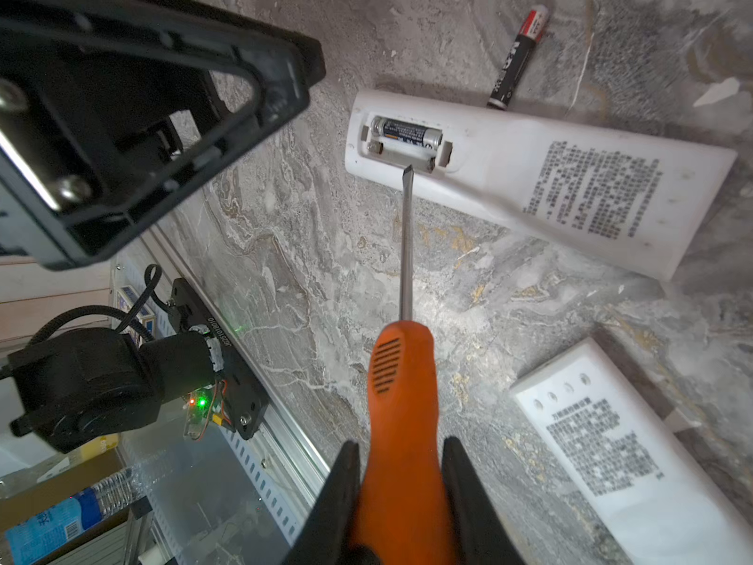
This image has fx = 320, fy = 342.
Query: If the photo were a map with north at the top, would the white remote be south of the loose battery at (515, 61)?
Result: yes
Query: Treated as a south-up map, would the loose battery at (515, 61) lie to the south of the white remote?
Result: yes
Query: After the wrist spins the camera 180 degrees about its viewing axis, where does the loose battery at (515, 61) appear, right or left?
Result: left
